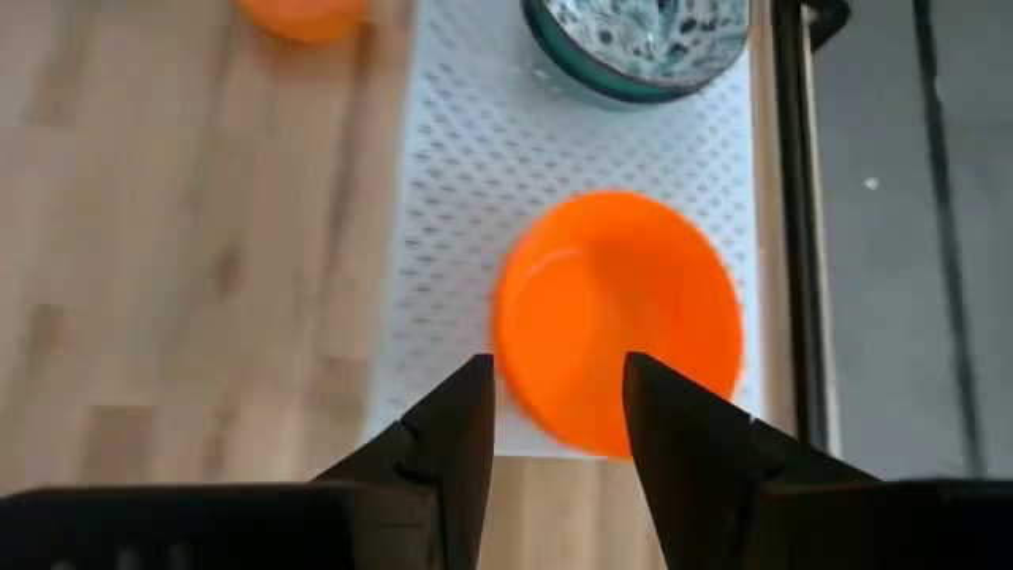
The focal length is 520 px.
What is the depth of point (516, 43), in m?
0.300
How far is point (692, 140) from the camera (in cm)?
31.9
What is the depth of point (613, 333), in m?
0.269
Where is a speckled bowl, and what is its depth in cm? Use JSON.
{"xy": [641, 48], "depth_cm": 29.1}
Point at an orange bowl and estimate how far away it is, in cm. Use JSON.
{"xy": [613, 287], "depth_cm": 27.2}
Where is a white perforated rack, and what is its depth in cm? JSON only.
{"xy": [508, 149], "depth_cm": 28.7}
